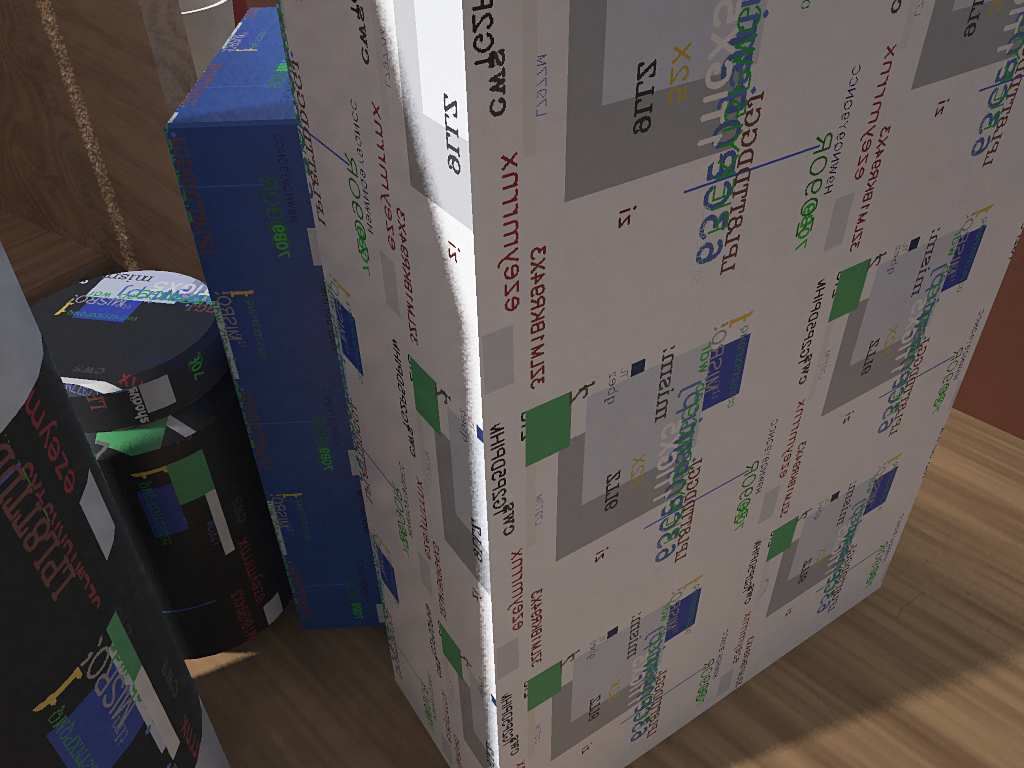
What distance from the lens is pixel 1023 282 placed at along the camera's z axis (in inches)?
65.24

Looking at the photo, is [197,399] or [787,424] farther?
[197,399]

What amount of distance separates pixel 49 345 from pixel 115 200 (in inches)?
8.93

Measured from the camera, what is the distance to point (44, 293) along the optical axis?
1.426 ft

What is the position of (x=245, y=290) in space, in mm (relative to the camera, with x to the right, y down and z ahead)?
(-61, -21, 194)

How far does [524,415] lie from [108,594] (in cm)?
8.9

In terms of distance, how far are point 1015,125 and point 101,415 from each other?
8.35 inches

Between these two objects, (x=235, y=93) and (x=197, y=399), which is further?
(x=197, y=399)

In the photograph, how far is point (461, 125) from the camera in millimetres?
102

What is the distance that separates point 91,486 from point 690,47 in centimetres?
12.6

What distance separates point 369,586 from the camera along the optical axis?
0.261 m

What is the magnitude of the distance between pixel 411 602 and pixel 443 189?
0.412 feet

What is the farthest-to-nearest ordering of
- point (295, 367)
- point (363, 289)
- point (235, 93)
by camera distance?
point (295, 367) → point (235, 93) → point (363, 289)

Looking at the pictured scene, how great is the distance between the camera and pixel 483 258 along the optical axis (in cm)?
11.2

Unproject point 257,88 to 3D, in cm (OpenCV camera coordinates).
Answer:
(-5.6, -6.5, 18.5)

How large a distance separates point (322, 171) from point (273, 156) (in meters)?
0.031

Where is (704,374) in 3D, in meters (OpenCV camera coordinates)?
(0.036, -0.002, 0.157)

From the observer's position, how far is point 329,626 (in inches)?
10.71

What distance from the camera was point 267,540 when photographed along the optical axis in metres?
0.254

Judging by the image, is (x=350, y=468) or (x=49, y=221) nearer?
(x=350, y=468)

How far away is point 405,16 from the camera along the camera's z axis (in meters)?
0.104

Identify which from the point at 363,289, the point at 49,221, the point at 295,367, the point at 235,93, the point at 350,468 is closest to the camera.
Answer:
the point at 363,289

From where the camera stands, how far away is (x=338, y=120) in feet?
0.442
